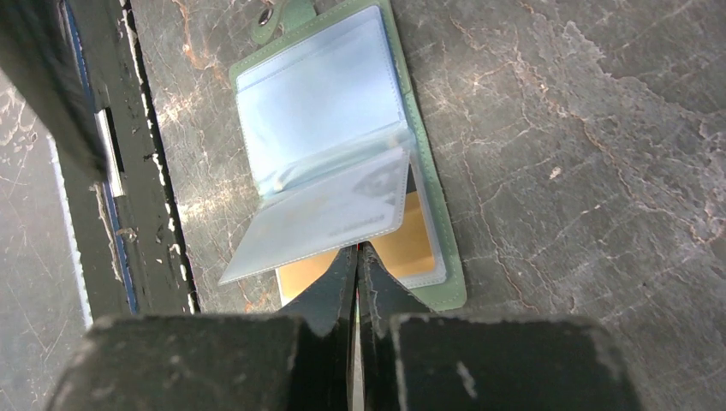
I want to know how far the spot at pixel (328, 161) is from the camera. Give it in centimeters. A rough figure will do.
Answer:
19
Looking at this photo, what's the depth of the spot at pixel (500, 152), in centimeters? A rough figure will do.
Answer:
16
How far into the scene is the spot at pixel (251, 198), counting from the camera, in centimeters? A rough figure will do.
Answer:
22
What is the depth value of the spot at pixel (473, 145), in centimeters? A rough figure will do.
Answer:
17
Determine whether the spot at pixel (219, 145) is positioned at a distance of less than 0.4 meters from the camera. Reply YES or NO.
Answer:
YES
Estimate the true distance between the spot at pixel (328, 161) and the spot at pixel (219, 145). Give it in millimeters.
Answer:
87
